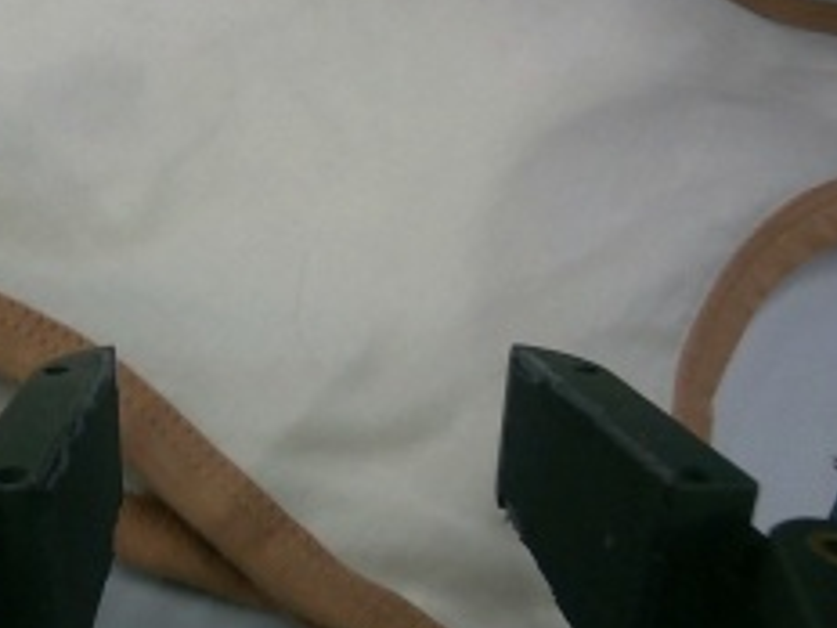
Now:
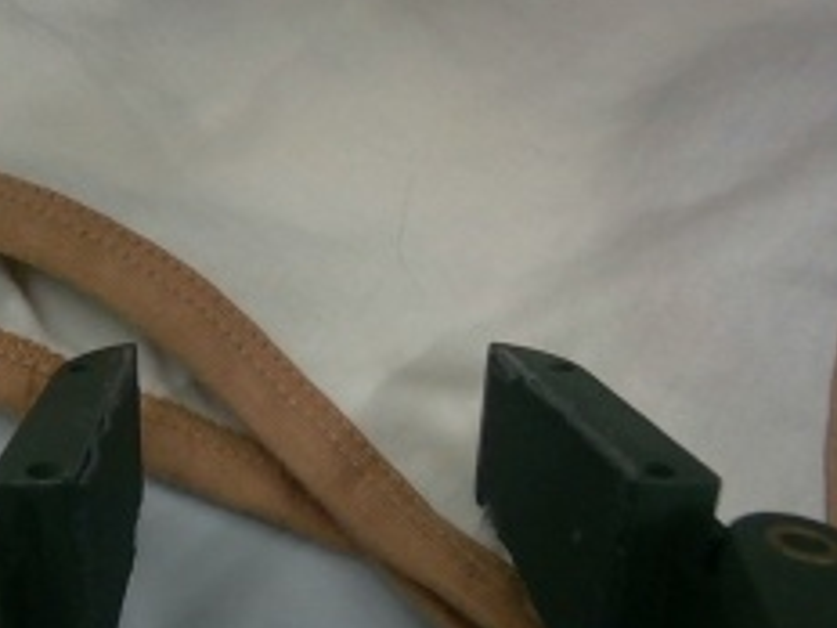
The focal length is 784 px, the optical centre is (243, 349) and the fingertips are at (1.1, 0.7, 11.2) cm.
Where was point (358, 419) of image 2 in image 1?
[265, 484]
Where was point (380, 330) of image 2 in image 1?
[282, 401]
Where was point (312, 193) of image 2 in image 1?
[214, 274]
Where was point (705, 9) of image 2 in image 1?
[553, 95]
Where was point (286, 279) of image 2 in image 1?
[195, 357]
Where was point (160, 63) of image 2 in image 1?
[67, 154]
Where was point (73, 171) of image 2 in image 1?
out of view
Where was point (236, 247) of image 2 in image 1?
[147, 328]
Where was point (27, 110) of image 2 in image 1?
out of view
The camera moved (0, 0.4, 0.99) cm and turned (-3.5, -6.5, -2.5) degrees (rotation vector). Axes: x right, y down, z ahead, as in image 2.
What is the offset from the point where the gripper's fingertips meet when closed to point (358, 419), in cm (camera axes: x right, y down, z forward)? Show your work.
Same point in image 1: (265, 484)
Lens distortion: small
Without the rotation = (265, 484) rotated by (3.5, 6.5, 2.5) degrees = (349, 439)
Disparity in y = 439 - 419 = 20 px
Pixels from centre = 439 - 349 = 90 px
Depth = (focal length * move down - pixels from centre * move ahead) / disparity = (784 * 0.4 - 90 * 0.99) / 20 = (313.6 - 89.1) / 20 = 224.5 / 20 = 11.2 cm
Right of the camera = (x - centre x) * depth / focal length = (358 - 243) * 11.2 / 784 = 1.6 cm
Down from the camera = (y - centre y) * depth / focal length = (419 - 349) * 11.2 / 784 = 1.0 cm
Offset = (right, down, depth) - fingertips = (1.6, 1.0, 11.2) - (1.1, 0.7, 11.2) = (0.5, 0.3, 0.0) cm
Would closing now pinch that exact spot? yes
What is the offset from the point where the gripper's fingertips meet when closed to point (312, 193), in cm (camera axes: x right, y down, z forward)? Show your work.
Same point in image 1: (214, 274)
Lens distortion: small
Without the rotation = (214, 274) rotated by (3.5, 6.5, 2.5) degrees = (308, 226)
Disparity in y = 226 - 193 = 33 px
Pixels from centre = 226 - 349 = -123 px
Depth = (focal length * move down - pixels from centre * move ahead) / disparity = (784 * 0.4 - (-123) * 0.99) / 33 = (313.6 - (-121.77)) / 33 = 435.37 / 33 = 13.2 cm
Right of the camera = (x - centre x) * depth / focal length = (312 - 243) * 13.2 / 784 = 1.2 cm
Down from the camera = (y - centre y) * depth / focal length = (193 - 349) * 13.2 / 784 = -2.6 cm
Offset = (right, down, depth) - fingertips = (1.2, -2.6, 13.2) - (1.1, 0.7, 11.2) = (0.1, -3.3, 2.0) cm
Would closing now pinch that exact spot? no
